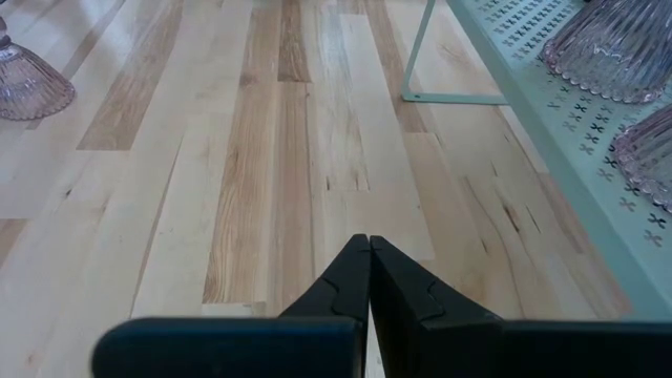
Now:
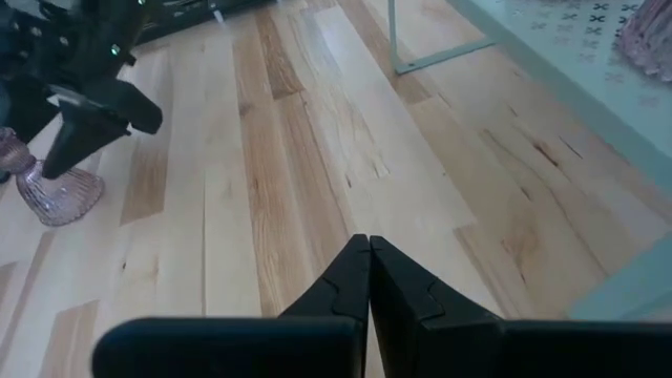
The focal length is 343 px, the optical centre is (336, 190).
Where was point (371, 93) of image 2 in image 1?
[372, 109]
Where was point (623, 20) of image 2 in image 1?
[622, 127]
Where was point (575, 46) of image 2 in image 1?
[580, 135]
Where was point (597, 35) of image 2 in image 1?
[599, 132]
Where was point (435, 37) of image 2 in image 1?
[445, 79]
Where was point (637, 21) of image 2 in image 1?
[635, 134]
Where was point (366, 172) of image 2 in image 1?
[347, 181]
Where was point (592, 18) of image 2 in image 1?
[598, 116]
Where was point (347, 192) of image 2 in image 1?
[323, 193]
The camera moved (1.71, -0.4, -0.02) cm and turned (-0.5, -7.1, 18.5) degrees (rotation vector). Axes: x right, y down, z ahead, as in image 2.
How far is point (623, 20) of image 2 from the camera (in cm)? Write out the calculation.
Match in image 1: (622, 127)
Lens distortion: small
With the camera's turn undone = (622, 127) rotated by (0.5, 7.1, -18.5) degrees = (661, 11)
Disparity in x = 661 - 623 = 38 px
Pixels from centre = 661 - 336 = 325 px
Depth = (focal length * move right - pixels from centre * move ahead) / disparity = (343 * 1.71 - 325 * (-0.02)) / 38 = (586.53 - (-6.5)) / 38 = 593.03 / 38 = 15.6 cm
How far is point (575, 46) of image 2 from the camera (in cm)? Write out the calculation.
Match in image 1: (580, 135)
Lens distortion: small
With the camera's turn undone = (580, 135) rotated by (0.5, 7.1, -18.5) degrees = (615, 37)
Disparity in x = 615 - 575 = 40 px
Pixels from centre = 615 - 336 = 279 px
Depth = (focal length * move right - pixels from centre * move ahead) / disparity = (343 * 1.71 - 279 * (-0.02)) / 40 = (586.53 - (-5.58)) / 40 = 592.11 / 40 = 14.8 cm
